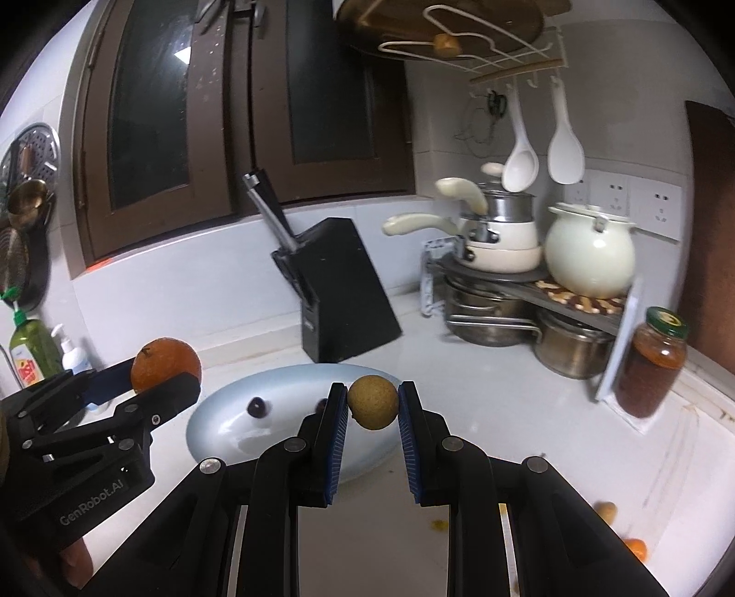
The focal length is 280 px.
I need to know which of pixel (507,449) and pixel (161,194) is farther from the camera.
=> pixel (161,194)
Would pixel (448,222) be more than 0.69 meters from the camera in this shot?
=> no
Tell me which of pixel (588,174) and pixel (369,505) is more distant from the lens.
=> pixel (588,174)
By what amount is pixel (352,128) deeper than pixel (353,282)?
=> 0.072 meters
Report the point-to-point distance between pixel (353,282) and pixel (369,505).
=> 0.314 meters
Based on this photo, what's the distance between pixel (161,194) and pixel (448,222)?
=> 0.501 meters
